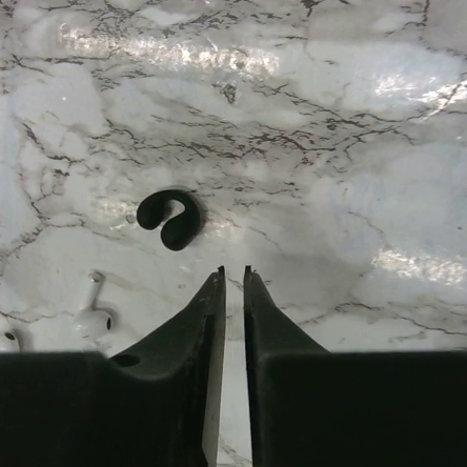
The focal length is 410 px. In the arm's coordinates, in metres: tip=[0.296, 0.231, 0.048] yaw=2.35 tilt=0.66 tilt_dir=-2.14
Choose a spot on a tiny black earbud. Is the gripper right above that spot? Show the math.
Tiny black earbud: pixel (180, 230)
Spot straight below the gripper: (250, 256)
Error right in the image ≈ -0.027 m
Error up in the image ≈ 0.014 m
Image right, in the arm's axes = (cos(yaw), sin(yaw)) = (cos(2.35), sin(2.35)) = (-0.703, 0.711)
Image up, in the arm's axes = (-sin(yaw), cos(yaw)) = (-0.711, -0.703)
Move = error right · image right + error up · image up = -0.027 · (-0.703, 0.711) + 0.014 · (-0.711, -0.703) = (0.009, -0.029) m
Target = tip + move = (0.296, 0.231) + (0.009, -0.029) = (0.305, 0.202) m
Distance to move = √(0.009² + (-0.029)²) = 0.030 m
Lined up (within 0.02 m)? 0.030 ≥ 0.02, so no
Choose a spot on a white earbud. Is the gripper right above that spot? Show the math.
White earbud: pixel (94, 321)
Spot straight below the gripper: (250, 256)
Error right in the image ≈ -0.074 m
Error up in the image ≈ -0.032 m
Image right, in the arm's axes = (cos(yaw), sin(yaw)) = (cos(2.35), sin(2.35)) = (-0.703, 0.711)
Image up, in the arm's axes = (-sin(yaw), cos(yaw)) = (-0.711, -0.703)
Move = error right · image right + error up · image up = -0.074 · (-0.703, 0.711) + (-0.032) · (-0.711, -0.703) = (0.075, -0.030) m
Target = tip + move = (0.296, 0.231) + (0.075, -0.030) = (0.371, 0.201) m
Distance to move = √(0.075² + (-0.030)²) = 0.081 m
Lined up (within 0.02 m)? 0.081 ≥ 0.02, so no
